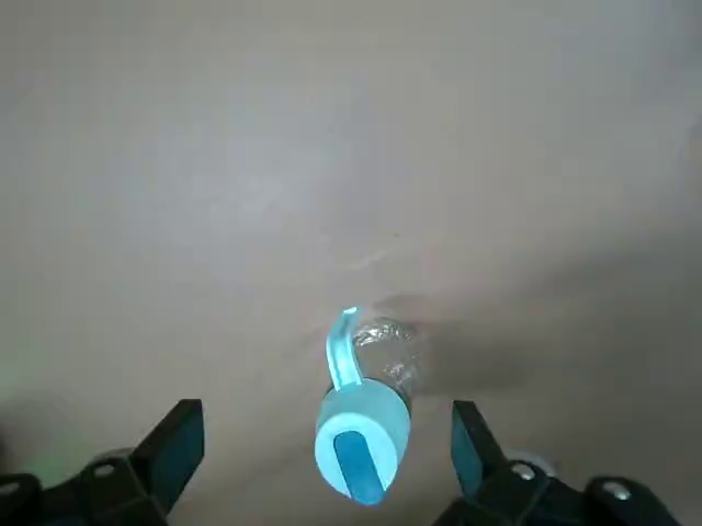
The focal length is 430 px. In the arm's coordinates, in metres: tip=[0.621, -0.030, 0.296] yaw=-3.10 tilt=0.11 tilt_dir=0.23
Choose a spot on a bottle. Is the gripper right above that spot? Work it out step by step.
Bottle: at (362, 438)
Where the gripper would land: (379, 276)
Offset right in the picture ≈ 0.002 m
Offset up in the picture ≈ -0.072 m
Picture right, in the arm's axes = (cos(yaw), sin(yaw)) = (cos(-3.10), sin(-3.10)) = (-0.999, -0.042)
Picture up, in the arm's axes = (-sin(yaw), cos(yaw)) = (0.042, -0.999)
Move = offset right * picture right + offset up * picture up = 0.002 * (-0.999, -0.042) + (-0.072) * (0.042, -0.999) = (-0.005, 0.072) m
Target = tip + move = (0.621, -0.030) + (-0.005, 0.072) = (0.616, 0.042) m
Distance to move = sqrt((-0.005)^2 + 0.072^2) = 0.072 m
Lined up (within 0.02 m)? 0.072 >= 0.02, so no
